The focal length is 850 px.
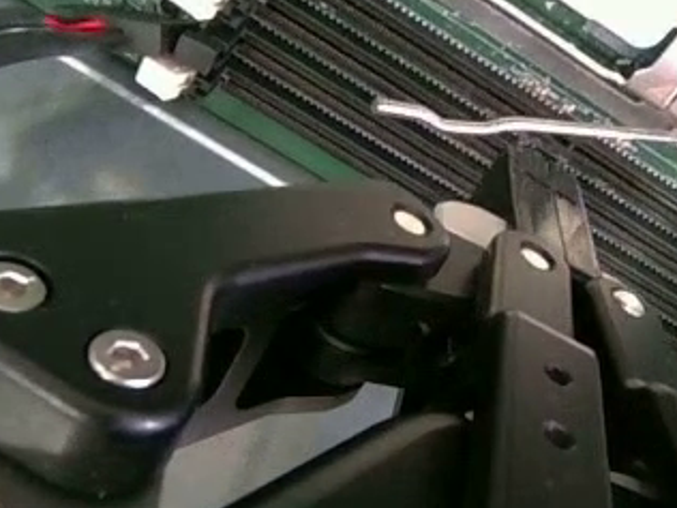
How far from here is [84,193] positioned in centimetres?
17.1

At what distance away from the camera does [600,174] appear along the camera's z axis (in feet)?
0.58

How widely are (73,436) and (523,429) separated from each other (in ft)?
0.13

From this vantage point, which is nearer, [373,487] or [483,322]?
[373,487]

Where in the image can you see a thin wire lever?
[457, 127]

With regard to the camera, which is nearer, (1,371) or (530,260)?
(1,371)

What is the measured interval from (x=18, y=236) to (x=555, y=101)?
12.1 cm

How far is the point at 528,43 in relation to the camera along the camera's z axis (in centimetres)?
16.7

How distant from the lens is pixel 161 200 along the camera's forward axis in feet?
0.32

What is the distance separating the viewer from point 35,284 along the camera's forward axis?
0.260 feet

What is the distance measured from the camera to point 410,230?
0.11 meters

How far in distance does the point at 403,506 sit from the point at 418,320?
1.52 inches

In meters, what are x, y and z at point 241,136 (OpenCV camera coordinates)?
(-0.022, -0.027, 0.199)

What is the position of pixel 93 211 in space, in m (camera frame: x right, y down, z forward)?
(-0.025, -0.004, 0.091)

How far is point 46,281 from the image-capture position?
80mm

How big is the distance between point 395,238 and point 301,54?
0.276 ft

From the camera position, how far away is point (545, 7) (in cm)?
16.0

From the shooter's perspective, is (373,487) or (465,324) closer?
(373,487)
